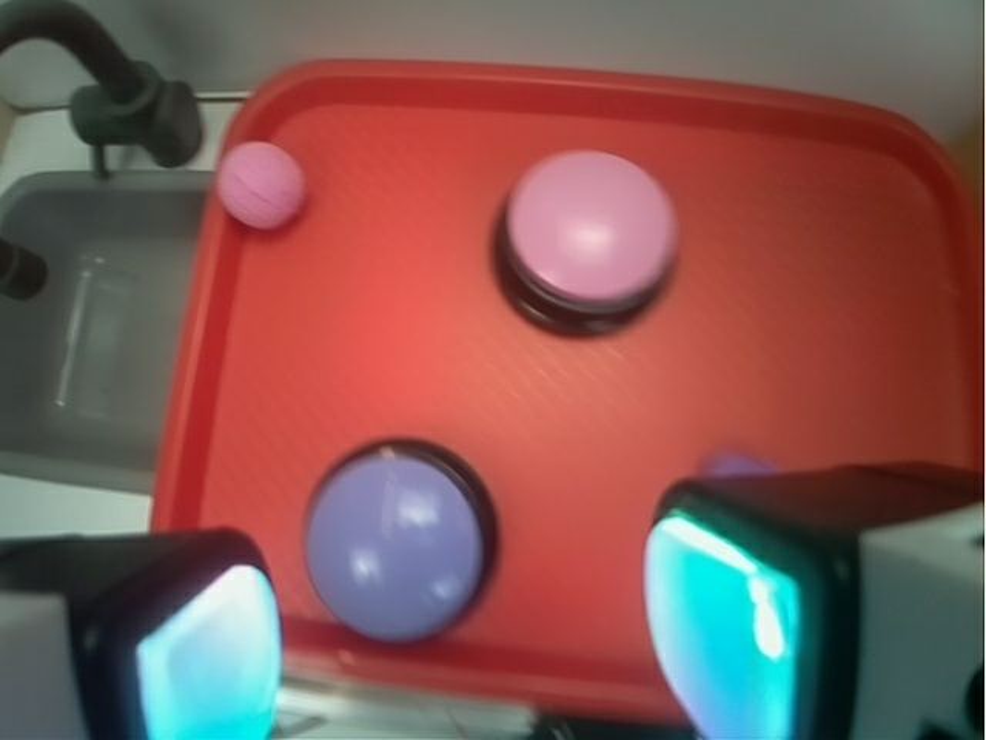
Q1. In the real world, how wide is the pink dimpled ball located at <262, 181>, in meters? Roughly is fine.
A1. 0.04 meters

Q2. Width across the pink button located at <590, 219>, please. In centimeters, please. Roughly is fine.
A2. 7 centimeters

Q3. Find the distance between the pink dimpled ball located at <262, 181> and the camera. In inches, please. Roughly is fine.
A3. 9 inches

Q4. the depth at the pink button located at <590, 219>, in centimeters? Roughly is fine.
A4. 22 centimeters

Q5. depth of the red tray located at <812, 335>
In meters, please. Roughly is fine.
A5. 0.24 meters

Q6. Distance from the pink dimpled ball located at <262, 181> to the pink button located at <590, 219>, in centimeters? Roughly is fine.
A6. 15 centimeters

